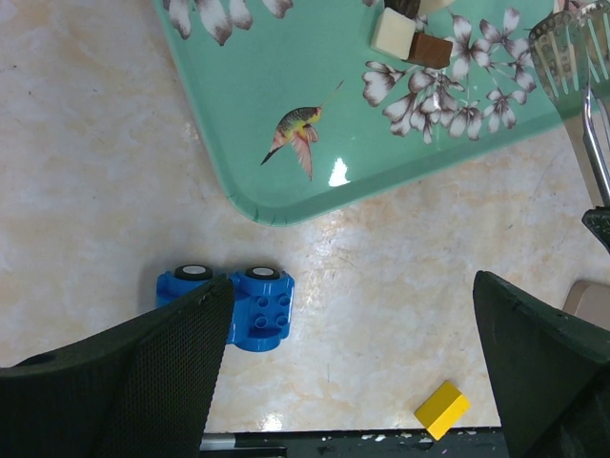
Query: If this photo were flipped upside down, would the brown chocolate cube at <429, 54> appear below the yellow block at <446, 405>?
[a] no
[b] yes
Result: [b]
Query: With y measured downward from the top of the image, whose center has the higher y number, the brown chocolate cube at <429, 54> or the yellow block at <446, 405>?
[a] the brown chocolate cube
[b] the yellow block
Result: [b]
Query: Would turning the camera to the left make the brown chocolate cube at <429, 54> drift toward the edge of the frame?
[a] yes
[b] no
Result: [a]
